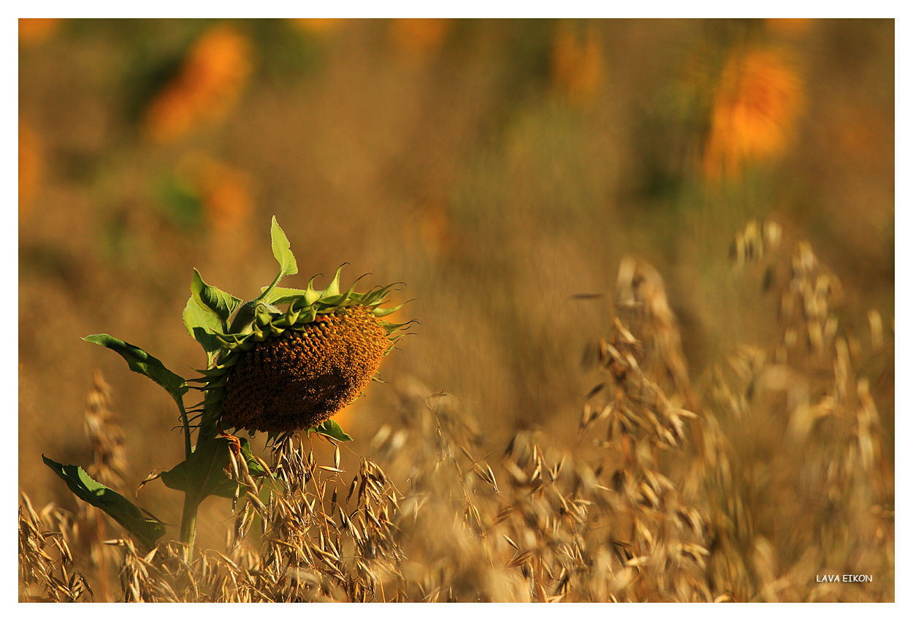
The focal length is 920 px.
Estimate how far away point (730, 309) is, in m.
0.76
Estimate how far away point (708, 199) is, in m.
0.86
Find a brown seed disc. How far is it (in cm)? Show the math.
Pixel: (304, 373)
Endpoints: (222, 419), (384, 329)
Apparent size = sqrt((384 - 222)^2 + (419 - 329)^2) = 185 px
Physical size: about 12.1 cm
Distance from the camera = focal length * physical size / apparent size = 920 * 12.1 / 185 = 60.2 cm
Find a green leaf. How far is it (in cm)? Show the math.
Pixel: (109, 503)
Endpoints: (41, 456), (160, 537)
Apparent size = sqrt((160 - 41)^2 + (537 - 456)^2) = 144 px
Physical size: about 10.0 cm
Distance from the camera = focal length * physical size / apparent size = 920 * 10.0 / 144 = 63.9 cm
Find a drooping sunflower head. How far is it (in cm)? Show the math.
Pixel: (289, 351)
Endpoints: (198, 380), (399, 307)
Apparent size = sqrt((399 - 198)^2 + (380 - 307)^2) = 214 px
Physical size: about 14.1 cm
Distance from the camera = focal length * physical size / apparent size = 920 * 14.1 / 214 = 60.6 cm
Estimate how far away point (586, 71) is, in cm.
111.3
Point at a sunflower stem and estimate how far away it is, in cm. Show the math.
Pixel: (189, 524)
Endpoints: (188, 562), (189, 493)
Apparent size = sqrt((189 - 188)^2 + (562 - 493)^2) = 69 px
Physical size: about 4.8 cm
Distance from the camera = focal length * physical size / apparent size = 920 * 4.8 / 69 = 64.0 cm
